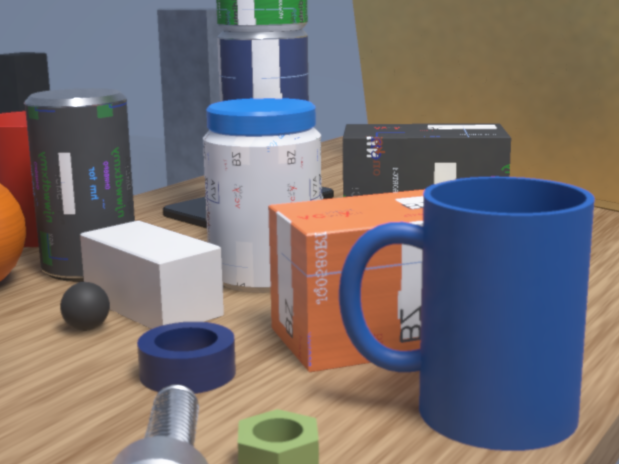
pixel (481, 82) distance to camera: 82.2 centimetres
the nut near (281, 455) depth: 35.1 centimetres
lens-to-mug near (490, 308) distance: 36.8 centimetres
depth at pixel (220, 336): 45.9 centimetres
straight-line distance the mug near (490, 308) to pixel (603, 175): 43.2 centimetres
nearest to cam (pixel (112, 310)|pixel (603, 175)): pixel (112, 310)
